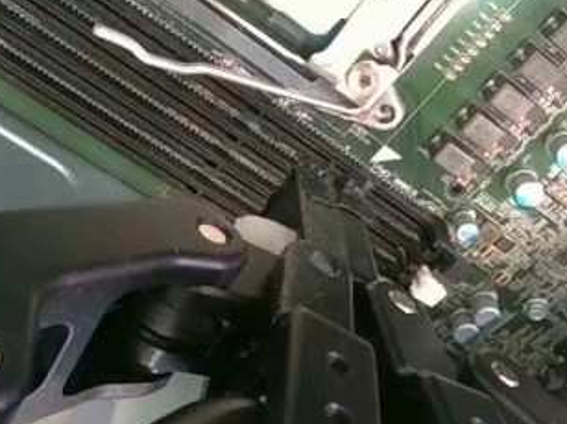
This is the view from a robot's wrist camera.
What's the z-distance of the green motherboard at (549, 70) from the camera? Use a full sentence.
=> The camera's distance to the green motherboard at (549, 70) comes out to 185 mm.
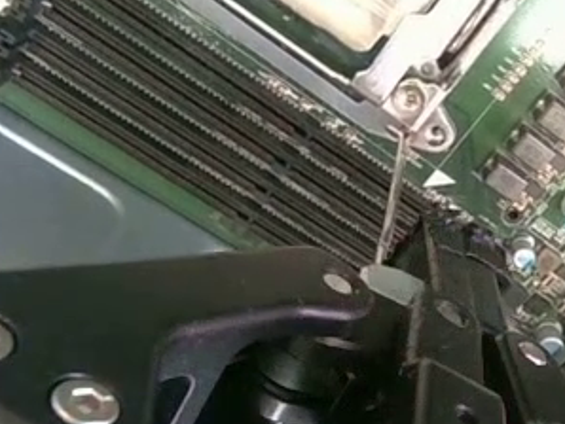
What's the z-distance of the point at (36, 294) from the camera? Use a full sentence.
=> The camera's distance to the point at (36, 294) comes out to 83 mm.
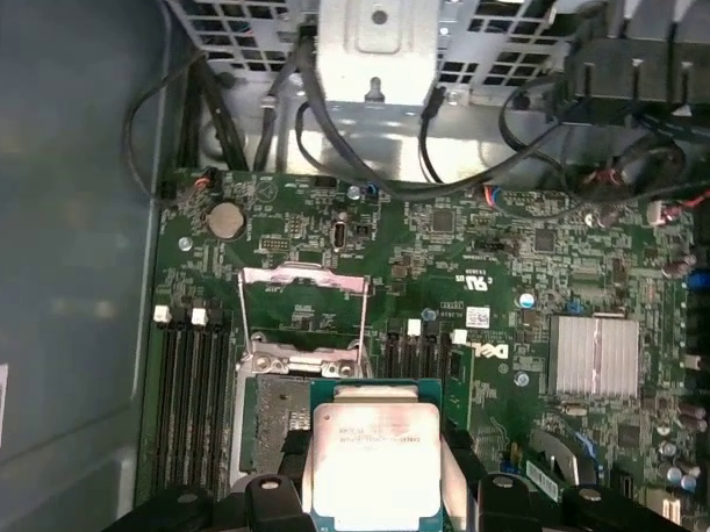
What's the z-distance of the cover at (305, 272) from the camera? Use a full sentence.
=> The camera's distance to the cover at (305, 272) comes out to 258 mm.
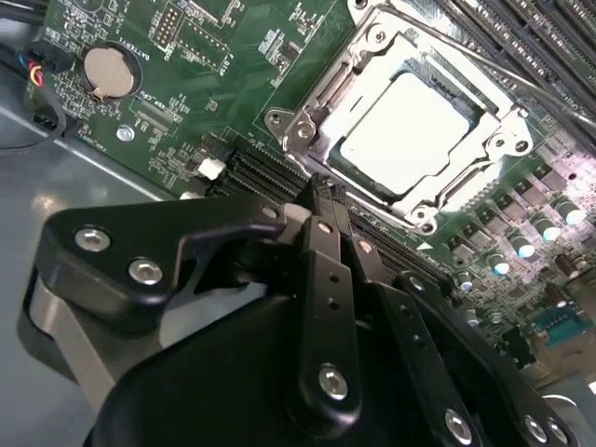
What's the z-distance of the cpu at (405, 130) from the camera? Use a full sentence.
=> The camera's distance to the cpu at (405, 130) comes out to 153 mm.
